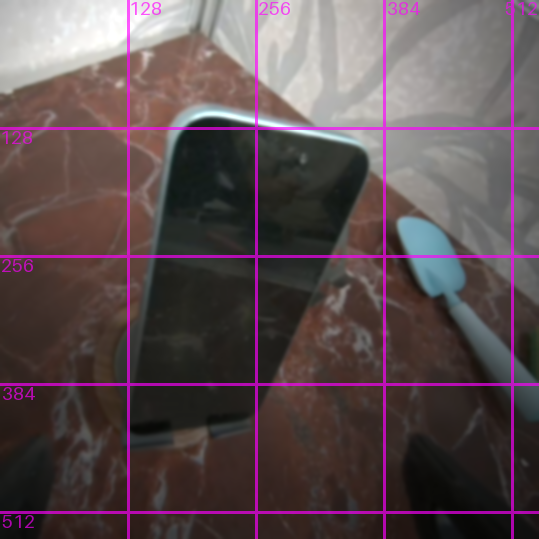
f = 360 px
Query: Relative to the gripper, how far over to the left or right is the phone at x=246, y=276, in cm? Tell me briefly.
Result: From here, 0.8 centimetres to the right.
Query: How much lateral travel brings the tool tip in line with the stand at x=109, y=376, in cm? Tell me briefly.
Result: 7.2 centimetres to the left, more or less.
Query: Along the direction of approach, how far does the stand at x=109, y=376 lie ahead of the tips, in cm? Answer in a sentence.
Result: That'd be 10.2 centimetres.
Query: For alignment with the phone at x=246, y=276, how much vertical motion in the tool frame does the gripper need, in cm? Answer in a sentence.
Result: You need 2.0 centimetres up.
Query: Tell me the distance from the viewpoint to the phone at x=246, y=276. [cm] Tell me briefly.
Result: 13.4 centimetres from the camera.
